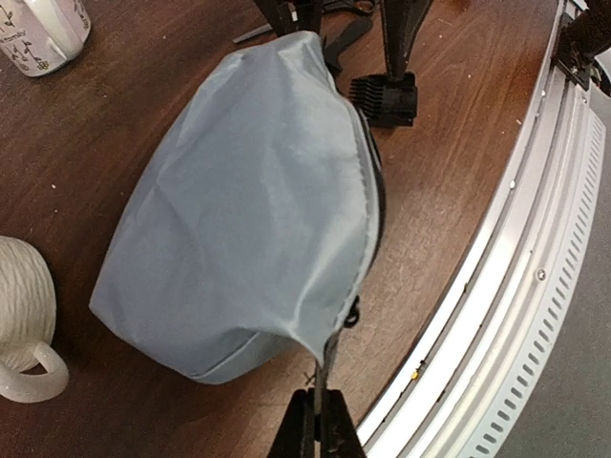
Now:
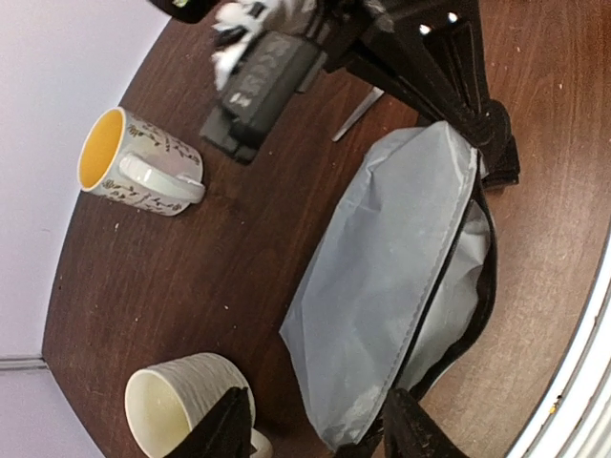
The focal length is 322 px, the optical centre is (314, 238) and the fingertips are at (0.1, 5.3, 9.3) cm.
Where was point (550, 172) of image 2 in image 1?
[441, 135]
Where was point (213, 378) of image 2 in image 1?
[13, 260]
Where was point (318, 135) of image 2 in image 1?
[220, 35]
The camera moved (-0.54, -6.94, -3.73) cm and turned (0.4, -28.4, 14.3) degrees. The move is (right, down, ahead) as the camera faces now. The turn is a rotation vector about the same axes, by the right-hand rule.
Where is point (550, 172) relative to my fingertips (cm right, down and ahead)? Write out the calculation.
In image 1: (441, 135)
Lens distortion: noticeable, but triangulation still works here
Without the rotation = (441, 135) rotated by (-0.4, 28.4, -14.3) degrees = (643, 32)
Disparity in y = 32 - 172 = -140 px
Pixels from centre = 32 - 238 = -206 px
Depth = (focal length · move down - pixels from centre · move ahead) / disparity = (322 · (-6.94) - (-206) · (-3.73)) / (-140) = (-2234.68 - 768.38) / (-140) = -3003.06 / (-140) = 21.5 cm
Right of the camera ≈ 19.7 cm
Down from the camera ≈ -5.5 cm
From the fingertips = (right, down, depth) - fingertips = (19.7, -5.5, 21.5) - (0.1, 5.3, 9.3) = (19.6, -10.8, 12.2) cm
If I closed now, would that point be between the fingertips? no
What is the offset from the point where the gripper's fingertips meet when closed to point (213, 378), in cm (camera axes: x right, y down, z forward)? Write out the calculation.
In image 1: (13, 260)
Lens distortion: noticeable, but triangulation still works here
Without the rotation = (13, 260) rotated by (-0.4, 28.4, -14.3) degrees = (239, 296)
Disparity in y = 296 - 378 = -82 px
Pixels from centre = 296 - 238 = 58 px
Depth = (focal length · move down - pixels from centre · move ahead) / disparity = (322 · (-6.94) - 58 · (-3.73)) / (-82) = (-2234.68 - (-216.34)) / (-82) = -2018.34 / (-82) = 24.6 cm
Right of the camera ≈ -8.5 cm
Down from the camera ≈ 11.8 cm
From the fingertips = (right, down, depth) - fingertips = (-8.5, 11.8, 24.6) - (0.1, 5.3, 9.3) = (-8.6, 6.5, 15.3) cm
If I closed now, would that point be between the fingertips? no
